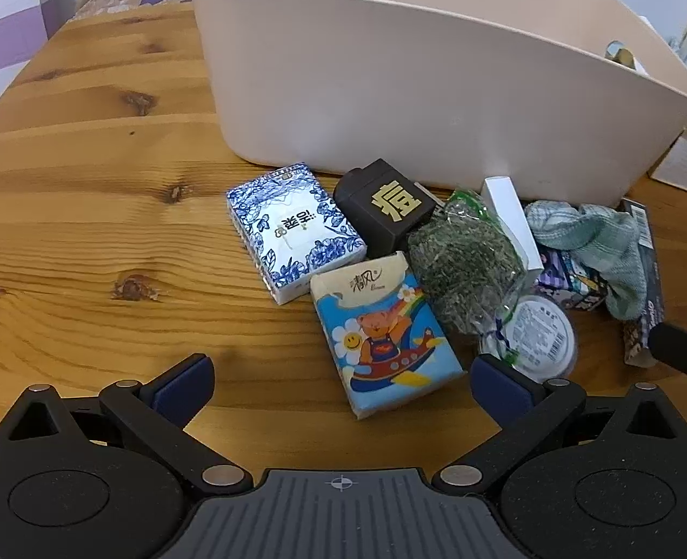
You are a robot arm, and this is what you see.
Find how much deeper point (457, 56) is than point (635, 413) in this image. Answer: Approximately 6.7 centimetres.
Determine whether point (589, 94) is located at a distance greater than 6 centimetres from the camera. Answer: yep
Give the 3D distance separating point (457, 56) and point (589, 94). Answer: My estimate is 6.7 centimetres.
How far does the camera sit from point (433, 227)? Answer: Approximately 18.7 centimetres.
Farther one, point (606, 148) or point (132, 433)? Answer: Point (606, 148) is the farther one.
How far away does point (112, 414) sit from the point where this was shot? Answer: 7.9 centimetres or so.
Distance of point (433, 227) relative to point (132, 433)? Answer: Looks like 15.5 centimetres.
